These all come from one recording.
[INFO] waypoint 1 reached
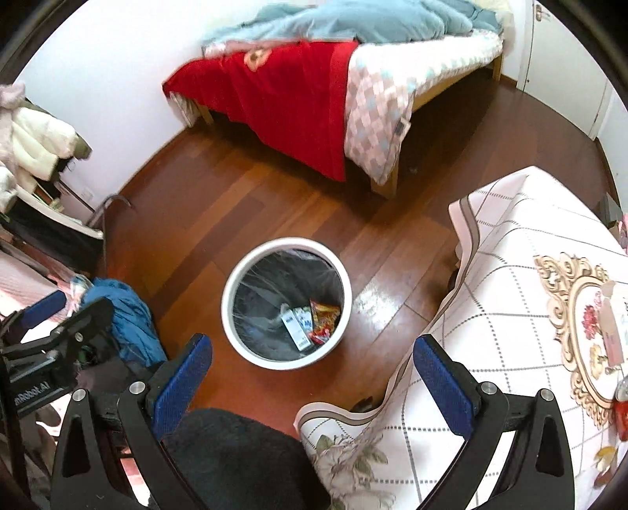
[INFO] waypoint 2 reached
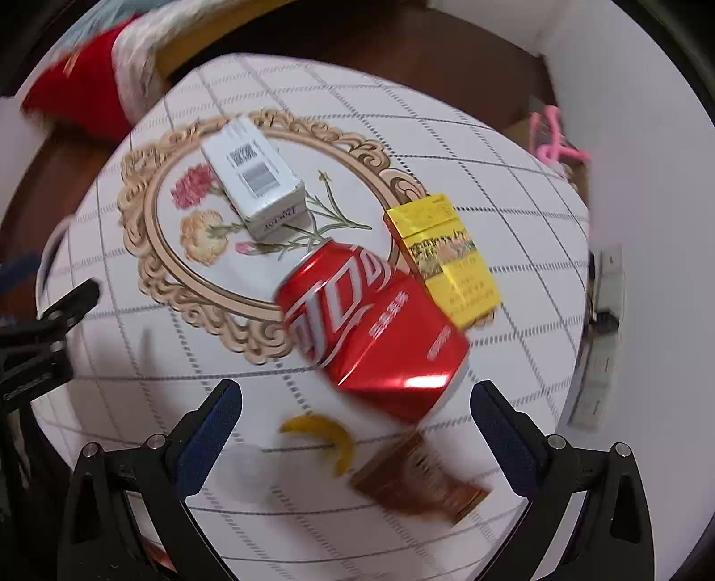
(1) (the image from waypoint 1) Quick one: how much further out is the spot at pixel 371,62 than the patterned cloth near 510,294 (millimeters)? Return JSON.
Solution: {"answer_mm": 197}
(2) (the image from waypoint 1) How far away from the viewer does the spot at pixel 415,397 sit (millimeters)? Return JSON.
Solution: {"answer_mm": 183}
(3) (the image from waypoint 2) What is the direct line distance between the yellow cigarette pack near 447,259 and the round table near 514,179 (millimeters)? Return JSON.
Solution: {"answer_mm": 143}
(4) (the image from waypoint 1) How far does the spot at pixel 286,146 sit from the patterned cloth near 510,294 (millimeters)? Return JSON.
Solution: {"answer_mm": 831}
